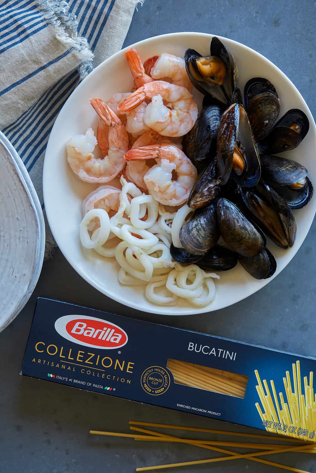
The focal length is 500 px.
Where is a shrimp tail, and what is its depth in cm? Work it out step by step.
Position in the image: (144, 152)
Edges: (124, 157), (169, 145)
Span in the image = √((169 - 124)² + (157 - 145)²) = 47 px
Physical span ≈ 3.9 cm
Depth = focal length × physical span / span in the image = 500 × 3.9 / 47 = 41.5 cm
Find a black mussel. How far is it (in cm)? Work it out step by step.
Position in the image: (237, 148)
Edges: (231, 105), (242, 186)
Span in the image = √((242 - 231)² + (186 - 105)²) = 82 px
Physical span ≈ 6.6 cm
Depth = focal length × physical span / span in the image = 500 × 6.6 / 82 = 40.2 cm
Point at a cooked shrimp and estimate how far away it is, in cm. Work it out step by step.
Position in the image: (105, 144)
Edges: (87, 181), (111, 111)
Span in the image = √((111 - 87)² + (181 - 111)²) = 74 px
Physical span ≈ 6.3 cm
Depth = focal length × physical span / span in the image = 500 × 6.3 / 74 = 42.6 cm
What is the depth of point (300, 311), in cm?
47.7
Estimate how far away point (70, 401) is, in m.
0.480
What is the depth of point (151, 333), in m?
0.430
